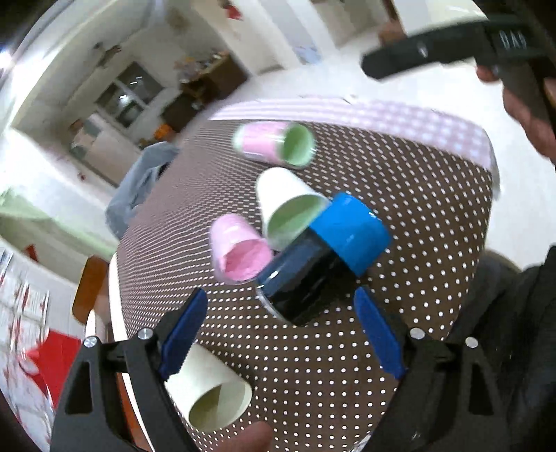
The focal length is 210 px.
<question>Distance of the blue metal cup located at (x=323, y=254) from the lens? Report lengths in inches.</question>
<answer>5.6 inches</answer>
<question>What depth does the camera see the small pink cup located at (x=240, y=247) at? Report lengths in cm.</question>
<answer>22.8 centimetres</answer>
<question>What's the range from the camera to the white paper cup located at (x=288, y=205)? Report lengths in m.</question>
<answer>0.198 metres</answer>
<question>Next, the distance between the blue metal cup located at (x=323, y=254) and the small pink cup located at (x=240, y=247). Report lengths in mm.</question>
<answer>112 millimetres</answer>
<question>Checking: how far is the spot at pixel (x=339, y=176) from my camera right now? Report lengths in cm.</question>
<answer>25.6 centimetres</answer>
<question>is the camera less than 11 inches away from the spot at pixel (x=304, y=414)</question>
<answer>yes</answer>
